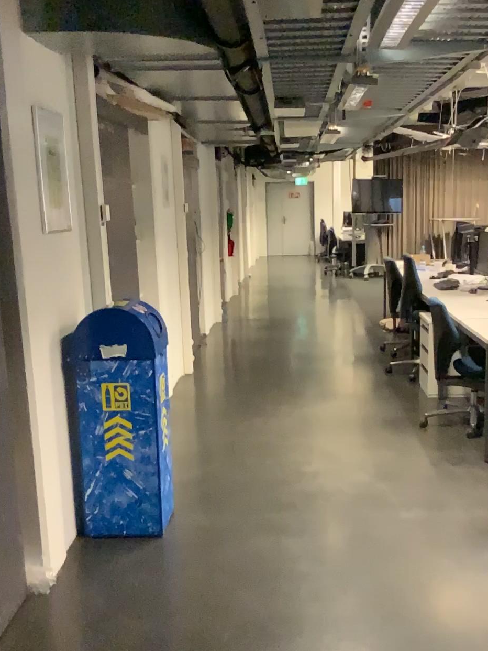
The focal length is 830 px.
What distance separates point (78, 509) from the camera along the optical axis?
3872 mm

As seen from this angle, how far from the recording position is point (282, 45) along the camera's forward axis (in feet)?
11.1

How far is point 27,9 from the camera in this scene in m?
3.43

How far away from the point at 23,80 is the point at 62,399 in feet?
4.57

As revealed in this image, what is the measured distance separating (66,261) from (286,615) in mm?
1916

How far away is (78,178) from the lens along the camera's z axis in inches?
160

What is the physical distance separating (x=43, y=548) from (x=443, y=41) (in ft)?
8.72

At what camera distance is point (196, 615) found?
3.10 m

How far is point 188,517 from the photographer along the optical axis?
13.5 ft

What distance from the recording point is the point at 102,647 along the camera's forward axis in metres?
2.89

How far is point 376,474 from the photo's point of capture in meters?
4.60

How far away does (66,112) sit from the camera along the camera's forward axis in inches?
156

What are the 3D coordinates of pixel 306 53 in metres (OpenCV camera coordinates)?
(0.26, -1.11, 3.50)

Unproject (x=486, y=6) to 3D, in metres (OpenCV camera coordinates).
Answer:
(0.82, -1.07, 2.84)

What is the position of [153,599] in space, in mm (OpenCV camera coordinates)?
(-358, 1077, 3241)
